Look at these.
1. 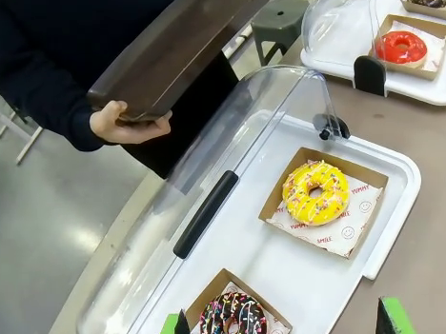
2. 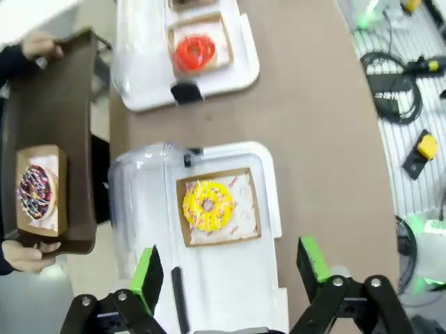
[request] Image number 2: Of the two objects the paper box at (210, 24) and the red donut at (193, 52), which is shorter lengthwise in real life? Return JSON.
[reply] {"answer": "red donut"}
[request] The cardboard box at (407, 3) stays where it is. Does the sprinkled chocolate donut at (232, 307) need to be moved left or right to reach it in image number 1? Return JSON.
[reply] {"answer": "right"}
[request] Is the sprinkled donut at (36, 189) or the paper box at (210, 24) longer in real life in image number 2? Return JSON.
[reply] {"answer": "paper box"}
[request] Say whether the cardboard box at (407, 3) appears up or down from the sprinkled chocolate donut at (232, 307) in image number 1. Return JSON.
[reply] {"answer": "up"}
